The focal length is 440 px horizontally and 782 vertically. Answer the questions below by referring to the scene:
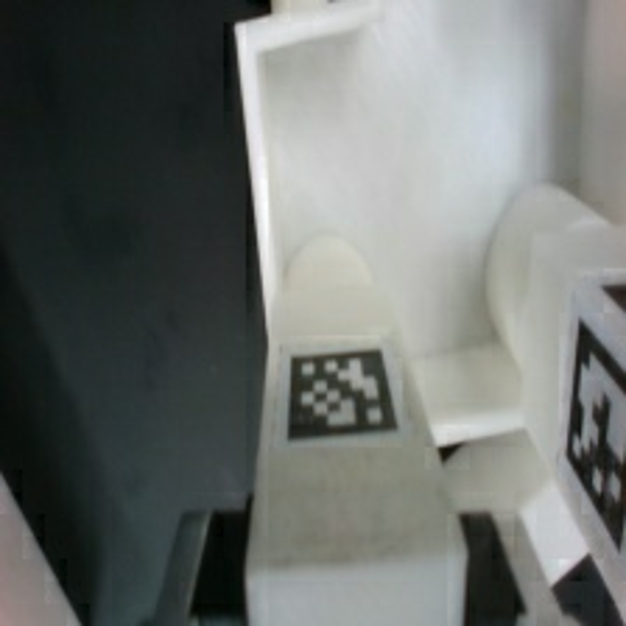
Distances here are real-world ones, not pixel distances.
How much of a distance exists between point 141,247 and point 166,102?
0.028 metres

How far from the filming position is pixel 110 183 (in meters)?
0.140

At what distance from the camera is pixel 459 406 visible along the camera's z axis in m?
0.137

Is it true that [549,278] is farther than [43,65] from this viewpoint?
No

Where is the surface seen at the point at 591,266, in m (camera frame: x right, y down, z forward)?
(0.063, -0.005, 0.101)

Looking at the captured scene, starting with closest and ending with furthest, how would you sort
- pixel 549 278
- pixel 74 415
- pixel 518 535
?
pixel 518 535, pixel 549 278, pixel 74 415

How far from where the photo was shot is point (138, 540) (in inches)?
6.56

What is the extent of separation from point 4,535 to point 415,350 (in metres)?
0.151

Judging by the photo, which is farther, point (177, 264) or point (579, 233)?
point (177, 264)

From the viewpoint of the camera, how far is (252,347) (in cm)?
15.1

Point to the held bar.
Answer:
(342, 420)

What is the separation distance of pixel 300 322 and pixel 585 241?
7.2 cm

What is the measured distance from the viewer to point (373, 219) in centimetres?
14.0

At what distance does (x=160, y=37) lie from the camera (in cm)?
13.1

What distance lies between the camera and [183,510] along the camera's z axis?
0.164 metres

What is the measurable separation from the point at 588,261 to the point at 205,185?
0.106m

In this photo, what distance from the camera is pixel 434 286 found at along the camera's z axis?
5.69 inches

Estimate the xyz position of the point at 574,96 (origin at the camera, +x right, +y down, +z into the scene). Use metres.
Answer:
(0.077, -0.035, 0.132)
